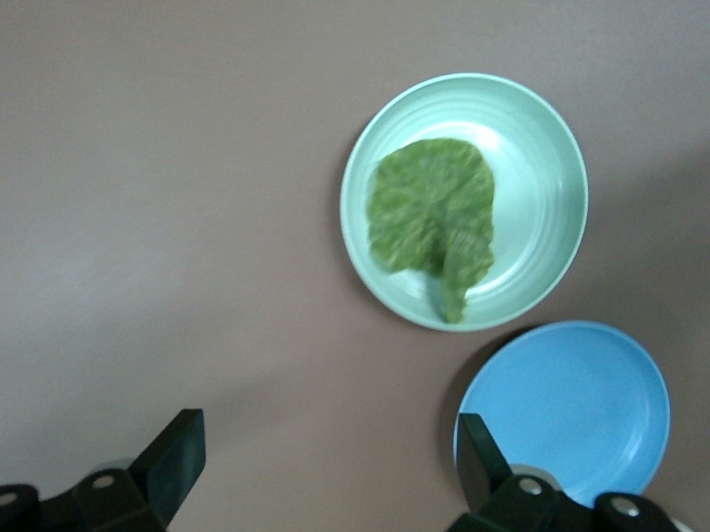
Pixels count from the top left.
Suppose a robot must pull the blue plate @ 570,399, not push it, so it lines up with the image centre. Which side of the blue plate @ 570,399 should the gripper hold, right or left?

left

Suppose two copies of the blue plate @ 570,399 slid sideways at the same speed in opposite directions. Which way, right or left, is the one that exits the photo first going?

right

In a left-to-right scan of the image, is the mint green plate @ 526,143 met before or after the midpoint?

after

